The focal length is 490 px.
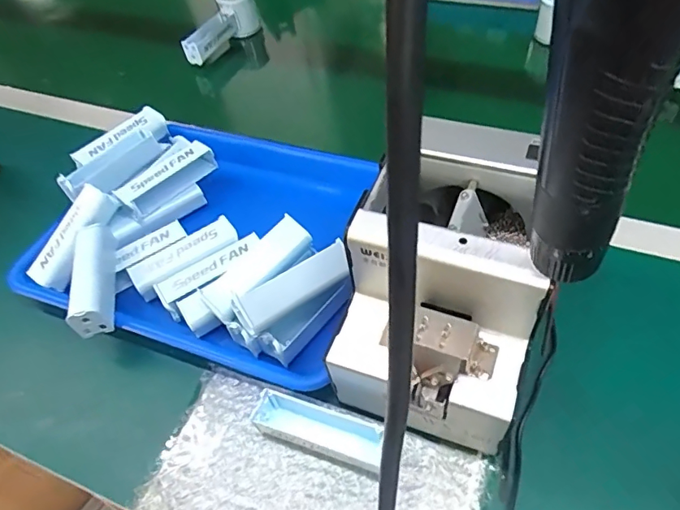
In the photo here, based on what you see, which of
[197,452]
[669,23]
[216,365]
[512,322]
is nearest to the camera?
[669,23]

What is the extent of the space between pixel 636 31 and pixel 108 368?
0.431 meters

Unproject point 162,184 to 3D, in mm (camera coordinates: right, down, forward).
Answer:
(-177, -70, 500)

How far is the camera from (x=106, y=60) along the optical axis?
3.366ft

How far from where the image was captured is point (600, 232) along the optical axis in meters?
0.197

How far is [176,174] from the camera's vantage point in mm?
502

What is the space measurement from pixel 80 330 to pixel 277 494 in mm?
206

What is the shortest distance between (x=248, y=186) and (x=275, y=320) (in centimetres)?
25.6

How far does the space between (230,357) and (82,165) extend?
11.35 inches

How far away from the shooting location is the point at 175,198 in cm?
51.4

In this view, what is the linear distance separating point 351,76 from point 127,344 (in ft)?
2.501

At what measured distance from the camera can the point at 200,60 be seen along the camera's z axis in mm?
722

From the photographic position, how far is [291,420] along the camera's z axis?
38.3 centimetres

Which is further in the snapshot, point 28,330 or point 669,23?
point 28,330

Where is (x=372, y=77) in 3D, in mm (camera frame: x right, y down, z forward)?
(71, -377, 1042)

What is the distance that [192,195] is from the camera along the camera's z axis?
20.56 inches

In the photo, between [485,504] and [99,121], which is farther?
[99,121]

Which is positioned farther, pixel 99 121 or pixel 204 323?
pixel 99 121

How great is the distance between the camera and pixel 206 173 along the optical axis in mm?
535

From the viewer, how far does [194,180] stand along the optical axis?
52.2cm

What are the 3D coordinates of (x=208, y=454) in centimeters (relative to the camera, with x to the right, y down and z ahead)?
(-9.8, 15.0, 37.4)

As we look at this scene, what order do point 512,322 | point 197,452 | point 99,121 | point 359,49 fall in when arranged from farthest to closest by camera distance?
point 359,49 > point 99,121 > point 197,452 > point 512,322

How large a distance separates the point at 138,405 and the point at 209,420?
0.207 feet
